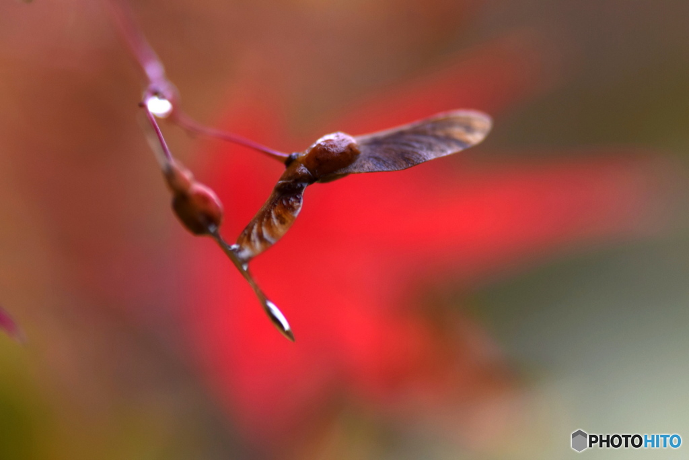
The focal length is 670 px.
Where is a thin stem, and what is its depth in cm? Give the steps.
Position in the image: (224, 136)
Opposite edges: (171, 116), (287, 156)
Apparent size = √((287 − 171)² + (156 − 116)²) = 123 px
True size ≈ 1.3 cm
Depth = focal length × true size / apparent size = 670 × 1.3 / 123 = 7.1 cm
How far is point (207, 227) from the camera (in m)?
0.058
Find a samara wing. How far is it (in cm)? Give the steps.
Position in the image: (419, 142)
Opposite edges: (336, 172), (490, 120)
Apparent size = √((490 − 336)² + (172 − 120)²) = 163 px
True size ≈ 1.5 cm
Depth = focal length × true size / apparent size = 670 × 1.5 / 163 = 6.2 cm
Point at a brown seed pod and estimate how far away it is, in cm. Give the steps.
Position in the image: (357, 160)
Opposite edges: (237, 240), (486, 114)
Apparent size = √((486 − 237)² + (240 − 114)²) = 279 px
True size ≈ 2.4 cm
Depth = focal length × true size / apparent size = 670 × 2.4 / 279 = 5.8 cm
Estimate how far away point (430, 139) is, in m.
0.063
